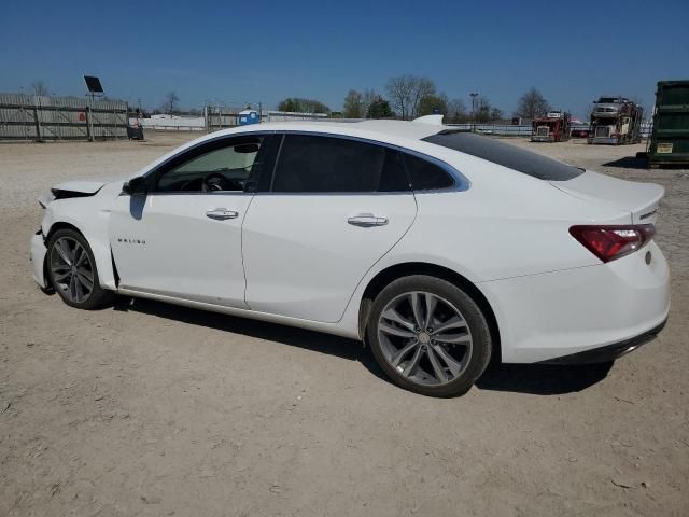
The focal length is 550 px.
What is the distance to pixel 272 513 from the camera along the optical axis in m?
2.44

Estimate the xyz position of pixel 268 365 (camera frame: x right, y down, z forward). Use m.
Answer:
(-0.52, 0.74, 3.82)

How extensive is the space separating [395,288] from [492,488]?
123 centimetres

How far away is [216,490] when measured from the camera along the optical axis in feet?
8.44

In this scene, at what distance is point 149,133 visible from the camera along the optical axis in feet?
174

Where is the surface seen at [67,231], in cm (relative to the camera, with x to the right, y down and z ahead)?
(-236, -23, 471)

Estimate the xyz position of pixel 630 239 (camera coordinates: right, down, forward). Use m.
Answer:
(1.50, -0.10, 2.91)

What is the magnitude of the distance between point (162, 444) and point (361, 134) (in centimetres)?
219

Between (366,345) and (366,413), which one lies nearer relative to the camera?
(366,413)

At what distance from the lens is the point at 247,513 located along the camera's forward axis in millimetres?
2436

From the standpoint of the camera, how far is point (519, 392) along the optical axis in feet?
11.4

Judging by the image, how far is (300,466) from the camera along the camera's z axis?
2.75 metres

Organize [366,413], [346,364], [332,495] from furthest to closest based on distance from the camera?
1. [346,364]
2. [366,413]
3. [332,495]

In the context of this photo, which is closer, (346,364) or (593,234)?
(593,234)

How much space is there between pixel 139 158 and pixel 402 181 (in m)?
19.0

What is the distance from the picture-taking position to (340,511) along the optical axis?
2.46 meters

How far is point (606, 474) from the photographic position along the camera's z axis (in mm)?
2666

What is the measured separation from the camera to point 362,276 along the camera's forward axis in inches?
135

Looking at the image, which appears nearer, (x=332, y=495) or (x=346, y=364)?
(x=332, y=495)

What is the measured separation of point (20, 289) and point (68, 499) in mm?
3514

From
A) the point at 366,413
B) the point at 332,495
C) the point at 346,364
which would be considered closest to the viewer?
the point at 332,495

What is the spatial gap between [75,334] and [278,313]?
171 cm

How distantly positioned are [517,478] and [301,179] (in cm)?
221
